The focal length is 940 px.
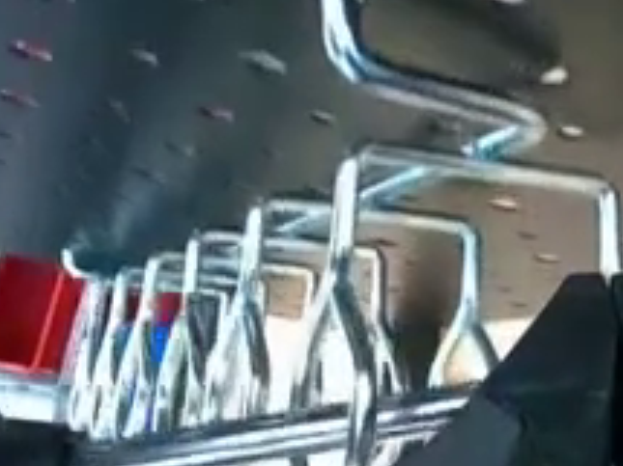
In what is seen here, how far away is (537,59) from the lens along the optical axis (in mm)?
98

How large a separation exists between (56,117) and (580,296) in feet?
0.333

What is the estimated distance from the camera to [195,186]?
0.621 ft

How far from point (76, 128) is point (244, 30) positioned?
65mm

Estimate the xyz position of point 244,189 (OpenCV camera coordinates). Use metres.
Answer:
(-0.012, -0.009, 0.184)

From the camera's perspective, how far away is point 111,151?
0.177m

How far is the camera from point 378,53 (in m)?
0.107

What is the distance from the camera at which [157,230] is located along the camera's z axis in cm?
23.6

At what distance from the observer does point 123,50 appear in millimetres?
127

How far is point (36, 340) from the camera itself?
135.05 inches

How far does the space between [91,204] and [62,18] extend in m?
0.107

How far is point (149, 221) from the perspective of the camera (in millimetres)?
228

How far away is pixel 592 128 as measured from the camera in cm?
11.3

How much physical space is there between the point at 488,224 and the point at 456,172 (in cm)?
4.1

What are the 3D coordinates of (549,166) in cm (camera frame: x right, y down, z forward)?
(3.3, -0.9, 12.9)

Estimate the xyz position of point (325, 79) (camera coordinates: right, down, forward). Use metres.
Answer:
(0.002, -0.019, 0.119)
